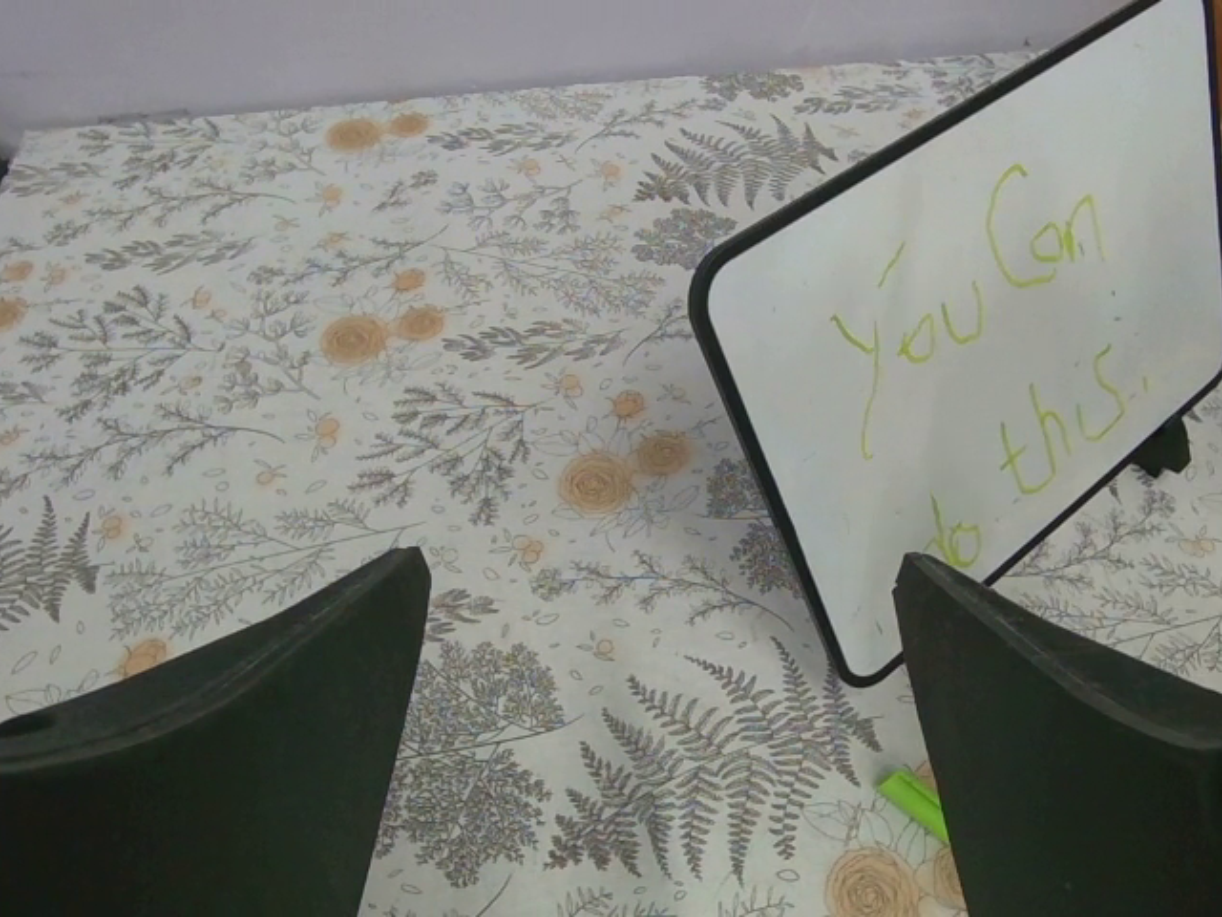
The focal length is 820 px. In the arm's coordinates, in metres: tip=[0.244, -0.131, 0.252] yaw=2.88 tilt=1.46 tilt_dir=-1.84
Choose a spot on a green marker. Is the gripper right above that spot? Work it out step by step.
Green marker: at (902, 788)
Spot straight below the gripper: (663, 826)
Error right in the picture ≈ 0.104 m
Error up in the picture ≈ 0.014 m
Picture right, in the arm's axes = (cos(yaw), sin(yaw)) = (cos(2.88), sin(2.88)) = (-0.966, 0.259)
Picture up, in the arm's axes = (-sin(yaw), cos(yaw)) = (-0.259, -0.966)
Move = error right × picture right + error up × picture up = 0.104 × (-0.966, 0.259) + 0.014 × (-0.259, -0.966) = (-0.104, 0.013) m
Goal = tip + move = (0.244, -0.131) + (-0.104, 0.013) = (0.140, -0.118) m
Distance to move = √((-0.104)² + 0.013²) = 0.105 m
Lined up (within 0.02 m)? 0.105 ≥ 0.02, so no
